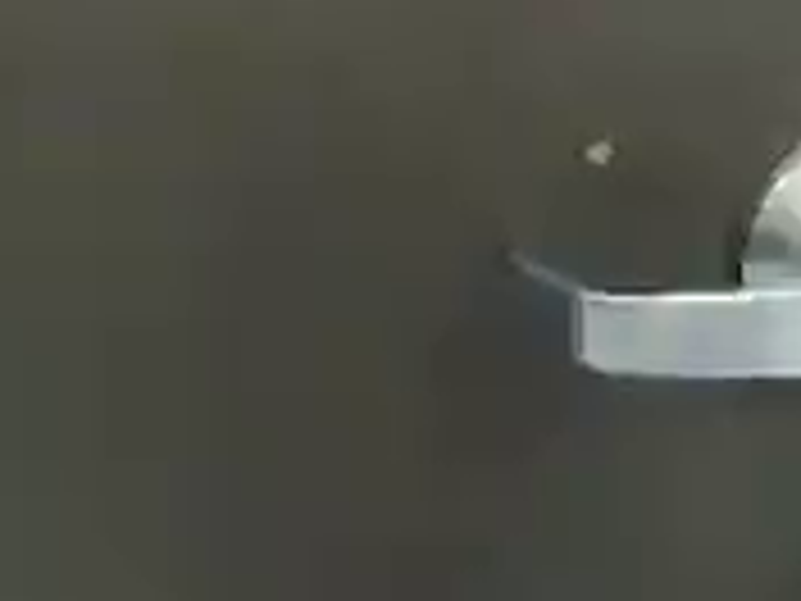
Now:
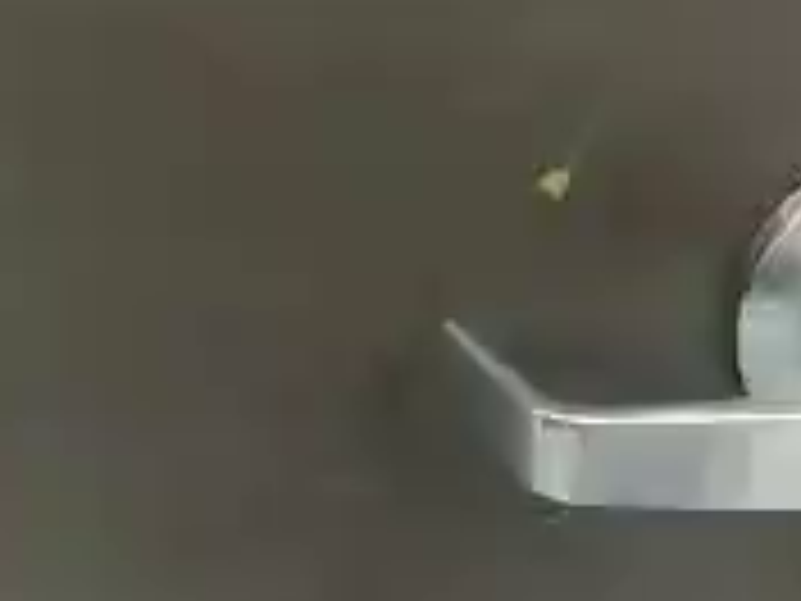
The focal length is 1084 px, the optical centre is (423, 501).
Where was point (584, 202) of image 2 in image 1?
[615, 173]
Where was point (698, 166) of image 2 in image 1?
[706, 141]
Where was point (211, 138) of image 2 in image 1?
[334, 113]
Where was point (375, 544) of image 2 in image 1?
[441, 469]
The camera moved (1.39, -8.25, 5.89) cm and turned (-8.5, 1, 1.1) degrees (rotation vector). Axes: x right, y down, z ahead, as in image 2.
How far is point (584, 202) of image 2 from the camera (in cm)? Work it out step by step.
Same point in image 1: (615, 173)
Lens distortion: small
Corrected for the turn = (615, 173) rotated by (8.5, -1, -1.1) degrees = (598, -15)
Shift in y = -15 - 202 = -217 px
Pixels from centre = -15 - 501 = -516 px
Depth = (focal length * move down - pixels from centre * move ahead) / shift = (1084 * (-8.25) - (-516) * 5.89) / (-217) = (-8943 - (-3039.24)) / (-217) = -5903.76 / (-217) = 27.2 cm
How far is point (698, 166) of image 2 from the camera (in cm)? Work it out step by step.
Same point in image 1: (706, 141)
Lens distortion: small
Corrected for the turn = (706, 141) rotated by (8.5, -1, -1.1) degrees = (694, -52)
Shift in y = -52 - 166 = -218 px
Pixels from centre = -52 - 501 = -553 px
Depth = (focal length * move down - pixels from centre * move ahead) / shift = (1084 * (-8.25) - (-553) * 5.89) / (-218) = (-8943 - (-3257.17)) / (-218) = -5685.83 / (-218) = 26.1 cm
